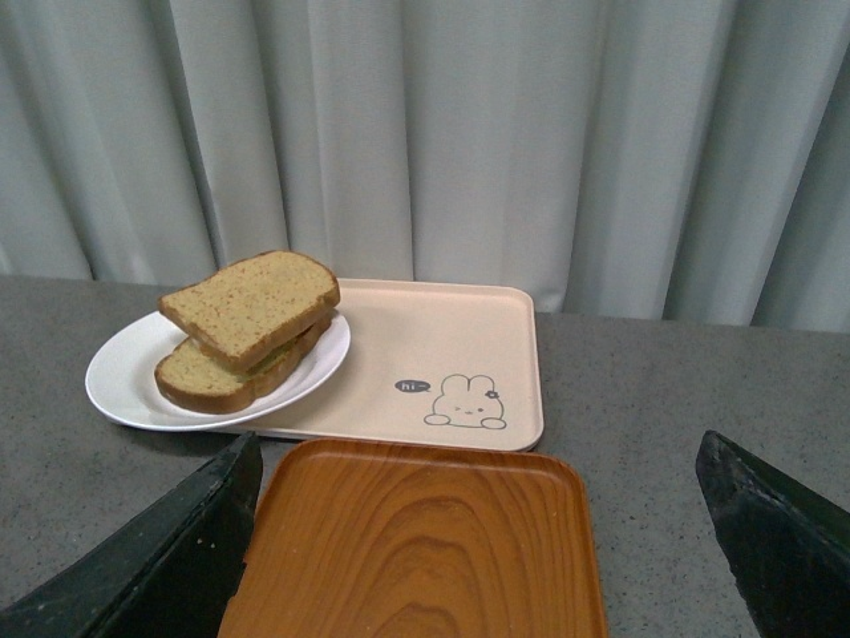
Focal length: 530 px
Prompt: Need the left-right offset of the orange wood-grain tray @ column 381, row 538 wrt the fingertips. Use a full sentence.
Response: The sideways correction needed to align the end effector with the orange wood-grain tray @ column 381, row 538 is 38 mm left.

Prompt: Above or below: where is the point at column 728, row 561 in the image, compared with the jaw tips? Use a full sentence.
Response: The point at column 728, row 561 appears below the jaw tips in the image.

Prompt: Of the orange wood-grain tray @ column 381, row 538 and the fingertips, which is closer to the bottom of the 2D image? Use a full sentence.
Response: The orange wood-grain tray @ column 381, row 538 is nearer the bottom of the 2D image than the fingertips.

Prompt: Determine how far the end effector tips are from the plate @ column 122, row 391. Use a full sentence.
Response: The distance separating the plate @ column 122, row 391 from the fingertips is 431 mm.

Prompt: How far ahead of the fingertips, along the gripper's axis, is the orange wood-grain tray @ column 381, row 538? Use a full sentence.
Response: The gripper's remaining advance to be level with the orange wood-grain tray @ column 381, row 538 is 158 mm.

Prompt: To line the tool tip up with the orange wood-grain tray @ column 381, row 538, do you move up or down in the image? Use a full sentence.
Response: In this camera frame, the fingers aim at the orange wood-grain tray @ column 381, row 538 once they move down.

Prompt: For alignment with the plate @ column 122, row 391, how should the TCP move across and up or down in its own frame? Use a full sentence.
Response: The in-plane displacement from the gripper axis to the plate @ column 122, row 391 amounts to 263 mm left and 199 mm down.

